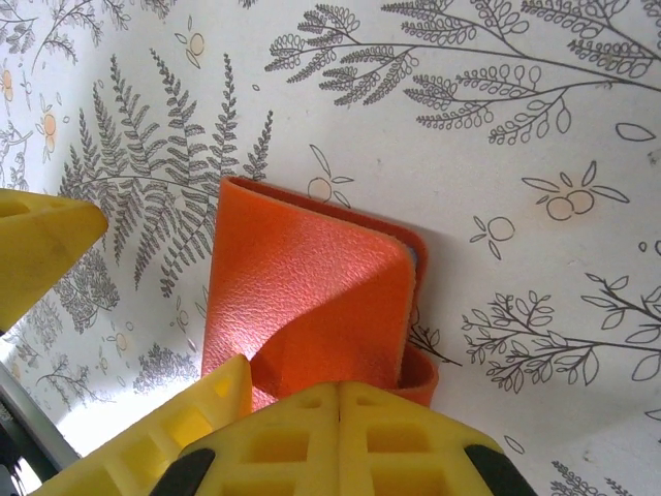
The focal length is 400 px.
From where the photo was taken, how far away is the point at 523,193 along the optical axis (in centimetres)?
8.9

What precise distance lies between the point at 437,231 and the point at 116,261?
0.16 m

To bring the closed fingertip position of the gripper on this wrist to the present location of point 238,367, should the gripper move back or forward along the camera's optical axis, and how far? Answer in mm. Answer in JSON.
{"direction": "forward", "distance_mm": 26}

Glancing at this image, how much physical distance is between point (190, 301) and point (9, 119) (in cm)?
18.8

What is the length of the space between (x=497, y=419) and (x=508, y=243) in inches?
1.72

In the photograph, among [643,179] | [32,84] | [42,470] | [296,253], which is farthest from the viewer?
[42,470]

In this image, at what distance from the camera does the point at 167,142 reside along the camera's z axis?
0.16 metres

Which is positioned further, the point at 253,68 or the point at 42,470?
the point at 42,470

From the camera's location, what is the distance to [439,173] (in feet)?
0.33

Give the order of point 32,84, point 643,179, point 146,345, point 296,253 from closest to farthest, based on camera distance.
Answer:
point 643,179
point 296,253
point 146,345
point 32,84

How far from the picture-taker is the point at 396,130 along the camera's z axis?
0.10 m

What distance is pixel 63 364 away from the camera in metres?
0.24

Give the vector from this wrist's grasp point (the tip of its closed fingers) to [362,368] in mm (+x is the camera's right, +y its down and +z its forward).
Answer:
(6, -5, 9)

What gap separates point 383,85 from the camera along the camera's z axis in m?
0.10

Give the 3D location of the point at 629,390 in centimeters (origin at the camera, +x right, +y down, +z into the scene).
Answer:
(6.1, 2.9, 8.3)

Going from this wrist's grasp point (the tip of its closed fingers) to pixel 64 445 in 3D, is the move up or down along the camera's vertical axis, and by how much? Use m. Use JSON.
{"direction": "down", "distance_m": 0.095}

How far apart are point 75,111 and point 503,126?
0.20 metres

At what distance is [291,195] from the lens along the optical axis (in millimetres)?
125

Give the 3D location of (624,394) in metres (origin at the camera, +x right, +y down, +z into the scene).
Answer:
(0.061, 0.031, 0.083)

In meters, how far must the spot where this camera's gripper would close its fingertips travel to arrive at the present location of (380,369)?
0.01

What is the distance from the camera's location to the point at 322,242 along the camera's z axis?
10.5 cm

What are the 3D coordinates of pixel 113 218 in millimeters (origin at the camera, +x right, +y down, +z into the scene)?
(-104, -14, 189)

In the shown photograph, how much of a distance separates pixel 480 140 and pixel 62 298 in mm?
244

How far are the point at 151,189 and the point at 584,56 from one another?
155mm

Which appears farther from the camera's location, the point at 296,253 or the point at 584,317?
the point at 296,253

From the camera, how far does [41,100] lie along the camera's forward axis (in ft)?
0.71

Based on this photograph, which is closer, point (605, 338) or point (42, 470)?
point (605, 338)
